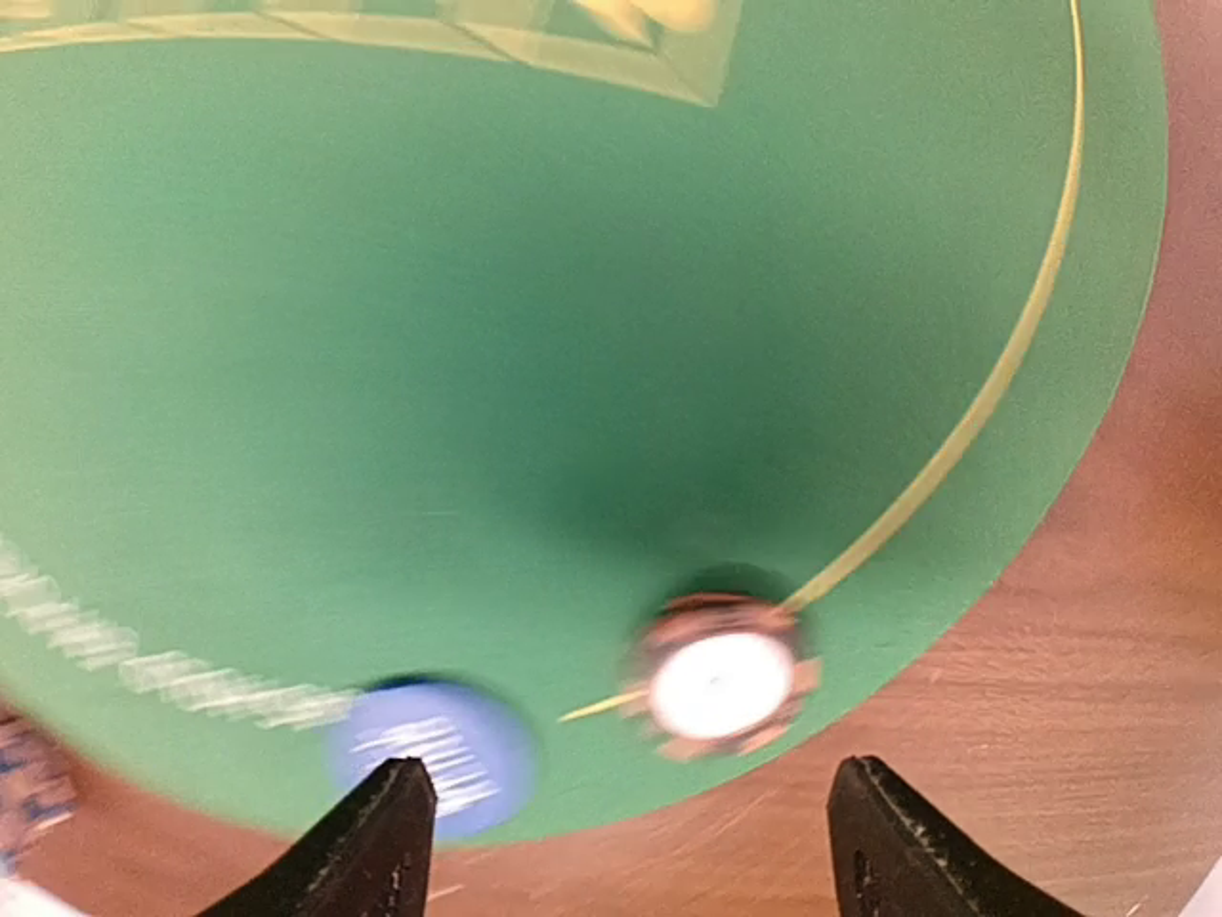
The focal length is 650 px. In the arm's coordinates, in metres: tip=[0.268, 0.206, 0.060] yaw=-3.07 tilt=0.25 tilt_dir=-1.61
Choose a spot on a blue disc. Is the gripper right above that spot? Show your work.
Blue disc: at (472, 744)
Where the gripper would land: (623, 655)
Offset right in the image ≈ -0.037 m
Offset up in the image ≈ -0.023 m
Image right, in the arm's axes = (cos(yaw), sin(yaw)) = (cos(-3.07), sin(-3.07)) = (-0.997, -0.072)
Image up, in the arm's axes = (-sin(yaw), cos(yaw)) = (0.072, -0.997)
Move = offset right × image right + offset up × image up = -0.037 × (-0.997, -0.072) + (-0.023) × (0.072, -0.997) = (0.035, 0.026) m
Goal = tip + move = (0.268, 0.206) + (0.035, 0.026) = (0.303, 0.232) m
Distance to move = √(0.035² + 0.026²) = 0.044 m
Lined up (within 0.02 m)? 0.044 ≥ 0.02, so no
